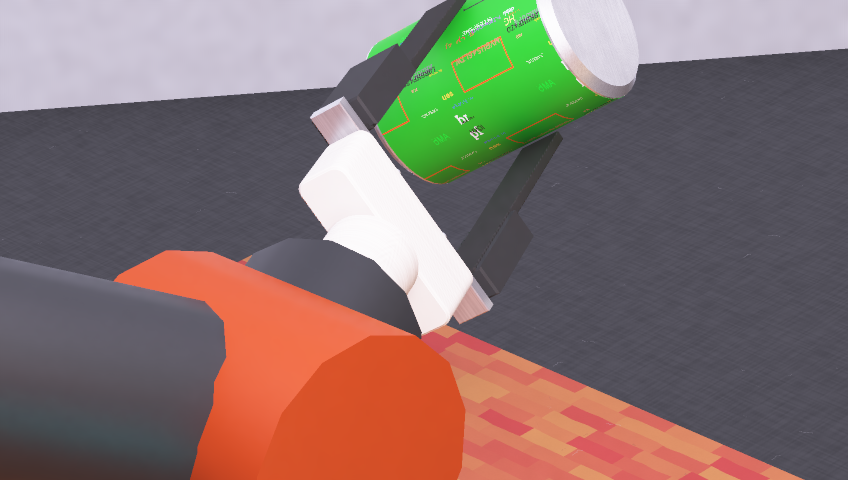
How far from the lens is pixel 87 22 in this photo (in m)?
3.525

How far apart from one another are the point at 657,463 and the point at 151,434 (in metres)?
0.401

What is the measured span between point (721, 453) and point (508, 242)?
18.8 centimetres

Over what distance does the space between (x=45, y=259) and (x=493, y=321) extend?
0.559m

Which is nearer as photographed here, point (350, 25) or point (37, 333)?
point (37, 333)

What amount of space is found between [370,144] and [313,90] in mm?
2395

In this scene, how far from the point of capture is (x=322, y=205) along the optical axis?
1.155 meters

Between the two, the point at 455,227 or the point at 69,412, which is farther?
the point at 455,227

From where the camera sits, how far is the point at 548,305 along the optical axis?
2.989 m

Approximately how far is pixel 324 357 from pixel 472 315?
214 mm

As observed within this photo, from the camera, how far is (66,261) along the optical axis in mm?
3193

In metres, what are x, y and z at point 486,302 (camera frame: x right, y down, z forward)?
(0.027, 0.027, 1.196)

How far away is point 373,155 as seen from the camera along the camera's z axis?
116.3cm

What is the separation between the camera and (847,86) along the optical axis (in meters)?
3.405

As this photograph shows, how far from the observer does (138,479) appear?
100.2cm

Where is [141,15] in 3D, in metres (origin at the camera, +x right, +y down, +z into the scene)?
(-0.353, -0.280, 3.518)

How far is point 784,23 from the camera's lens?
3.492 m

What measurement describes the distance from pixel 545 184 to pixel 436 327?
6.848 ft

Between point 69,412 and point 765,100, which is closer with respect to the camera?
point 69,412

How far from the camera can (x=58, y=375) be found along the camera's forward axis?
0.974 meters

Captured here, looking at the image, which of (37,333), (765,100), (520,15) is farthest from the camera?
(765,100)

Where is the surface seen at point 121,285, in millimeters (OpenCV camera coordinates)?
(-109, 16, 1020)

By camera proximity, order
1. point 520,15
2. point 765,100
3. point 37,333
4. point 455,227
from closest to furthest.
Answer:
point 37,333 → point 520,15 → point 455,227 → point 765,100
